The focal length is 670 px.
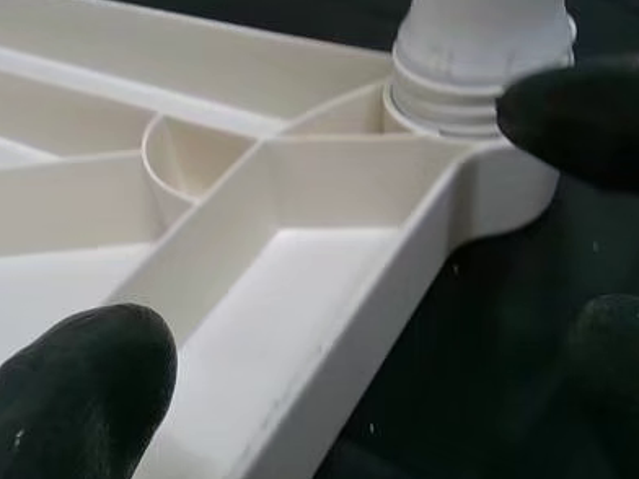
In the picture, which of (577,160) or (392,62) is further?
(392,62)

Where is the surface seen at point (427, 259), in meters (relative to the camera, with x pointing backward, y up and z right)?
(-0.164, -0.005, 0.027)

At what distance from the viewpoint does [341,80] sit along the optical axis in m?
0.203

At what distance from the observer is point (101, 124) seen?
0.722ft

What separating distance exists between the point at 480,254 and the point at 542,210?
2.4 centimetres

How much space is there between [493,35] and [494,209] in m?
0.044

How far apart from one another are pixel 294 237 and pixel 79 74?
0.114 meters

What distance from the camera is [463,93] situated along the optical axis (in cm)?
16.9

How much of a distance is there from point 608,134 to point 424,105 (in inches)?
2.58

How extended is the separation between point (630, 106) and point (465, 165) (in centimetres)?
5.5

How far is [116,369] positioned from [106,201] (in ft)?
0.393

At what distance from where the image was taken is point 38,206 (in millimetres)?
192

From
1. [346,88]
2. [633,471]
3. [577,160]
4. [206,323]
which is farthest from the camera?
[346,88]

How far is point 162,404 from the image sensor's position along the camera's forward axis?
0.297ft

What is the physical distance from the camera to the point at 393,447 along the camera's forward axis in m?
0.136

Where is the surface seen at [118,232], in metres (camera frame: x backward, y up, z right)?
(-0.190, 0.002, -0.058)

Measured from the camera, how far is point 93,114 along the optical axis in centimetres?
22.2

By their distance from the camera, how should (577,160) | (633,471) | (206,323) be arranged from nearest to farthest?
(633,471) → (577,160) → (206,323)

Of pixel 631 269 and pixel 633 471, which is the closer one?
pixel 633 471

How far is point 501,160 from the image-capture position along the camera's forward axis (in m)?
0.169

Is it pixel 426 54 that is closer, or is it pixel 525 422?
pixel 525 422

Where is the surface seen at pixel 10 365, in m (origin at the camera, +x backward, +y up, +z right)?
(-0.074, -0.014, -0.035)

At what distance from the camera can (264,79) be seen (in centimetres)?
21.2
